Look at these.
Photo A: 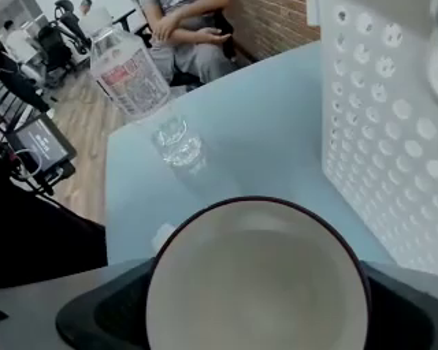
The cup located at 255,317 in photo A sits 0.081 m from the camera.
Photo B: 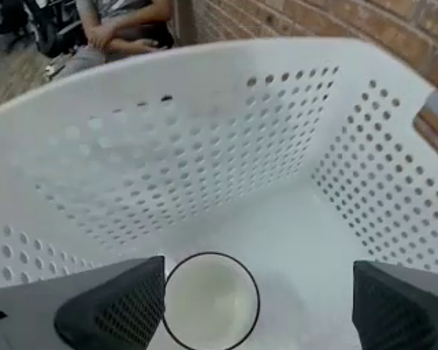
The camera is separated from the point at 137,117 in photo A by 0.229 m.
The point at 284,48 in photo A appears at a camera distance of 1.093 m.
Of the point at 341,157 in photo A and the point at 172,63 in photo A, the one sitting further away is the point at 172,63 in photo A.
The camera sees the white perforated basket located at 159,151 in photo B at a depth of 0.165 m.
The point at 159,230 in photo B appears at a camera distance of 0.259 m.
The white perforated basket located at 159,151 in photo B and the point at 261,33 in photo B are 0.681 m apart.
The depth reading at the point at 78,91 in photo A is 2.992 m.
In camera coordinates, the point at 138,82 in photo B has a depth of 0.117 m.
